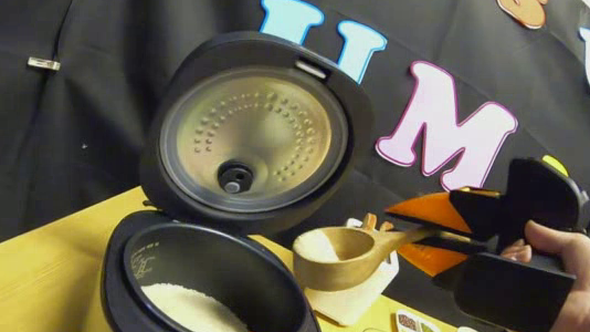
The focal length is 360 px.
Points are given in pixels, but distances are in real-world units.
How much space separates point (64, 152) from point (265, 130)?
0.756 m

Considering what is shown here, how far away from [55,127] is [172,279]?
710 mm

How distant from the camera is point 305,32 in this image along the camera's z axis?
85.8 centimetres

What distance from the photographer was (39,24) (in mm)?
663

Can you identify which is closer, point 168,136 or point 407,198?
point 168,136

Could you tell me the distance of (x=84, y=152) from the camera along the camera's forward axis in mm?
860

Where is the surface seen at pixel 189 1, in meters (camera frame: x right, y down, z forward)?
(-0.242, -0.506, 0.831)

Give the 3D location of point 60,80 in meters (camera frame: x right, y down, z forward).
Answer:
(-0.623, -0.286, 0.790)

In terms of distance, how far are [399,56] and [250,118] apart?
2.155 ft

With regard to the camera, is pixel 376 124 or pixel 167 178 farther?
pixel 376 124

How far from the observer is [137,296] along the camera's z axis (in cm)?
23.5

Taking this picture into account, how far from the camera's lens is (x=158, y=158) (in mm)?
351

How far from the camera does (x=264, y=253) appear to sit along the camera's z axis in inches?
16.29

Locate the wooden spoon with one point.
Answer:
(340, 253)

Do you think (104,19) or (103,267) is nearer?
(103,267)

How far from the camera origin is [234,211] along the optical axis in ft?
1.369

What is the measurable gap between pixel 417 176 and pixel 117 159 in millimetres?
811

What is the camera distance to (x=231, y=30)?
0.857 metres
